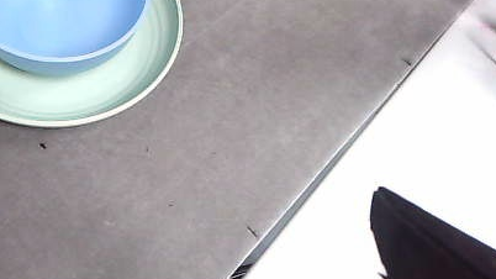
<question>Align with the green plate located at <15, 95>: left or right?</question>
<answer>Left.</answer>
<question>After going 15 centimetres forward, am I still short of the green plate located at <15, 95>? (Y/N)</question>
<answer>Y.</answer>
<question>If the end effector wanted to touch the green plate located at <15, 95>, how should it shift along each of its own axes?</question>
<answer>Left: 11.0 centimetres, down: 8.8 centimetres, forward: 26.9 centimetres.</answer>
